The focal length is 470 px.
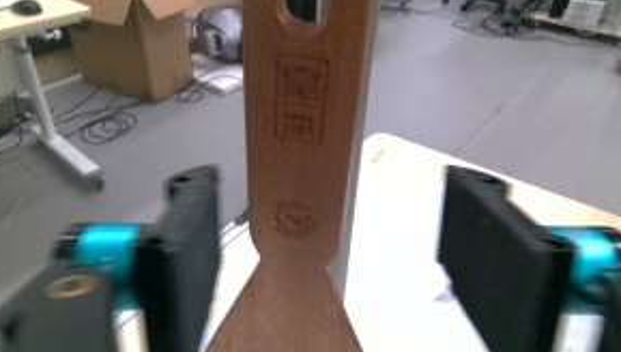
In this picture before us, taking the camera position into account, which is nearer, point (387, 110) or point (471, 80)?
point (387, 110)

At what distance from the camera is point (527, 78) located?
267.8 centimetres

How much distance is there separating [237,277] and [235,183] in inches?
49.53

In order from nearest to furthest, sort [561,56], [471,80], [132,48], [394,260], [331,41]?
[331,41]
[394,260]
[132,48]
[471,80]
[561,56]

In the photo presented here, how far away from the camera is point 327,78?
9.0cm

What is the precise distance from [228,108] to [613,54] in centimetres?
246.6

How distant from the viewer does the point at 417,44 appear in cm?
310.0

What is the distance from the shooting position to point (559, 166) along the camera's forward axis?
194.6 centimetres

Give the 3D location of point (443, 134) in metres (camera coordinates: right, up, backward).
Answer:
(0.598, 0.189, -2.141)

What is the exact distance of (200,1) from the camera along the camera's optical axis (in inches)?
115.86

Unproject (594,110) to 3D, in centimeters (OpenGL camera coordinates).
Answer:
(140.3, 32.5, -237.9)

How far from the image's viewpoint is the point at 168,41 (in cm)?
224.8

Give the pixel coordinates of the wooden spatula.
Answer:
(304, 189)

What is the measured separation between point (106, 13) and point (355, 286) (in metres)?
1.952

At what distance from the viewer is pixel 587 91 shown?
2.570 metres

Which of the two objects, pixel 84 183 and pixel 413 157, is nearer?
pixel 413 157

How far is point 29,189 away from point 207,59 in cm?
129.3

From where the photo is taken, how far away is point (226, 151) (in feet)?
6.366
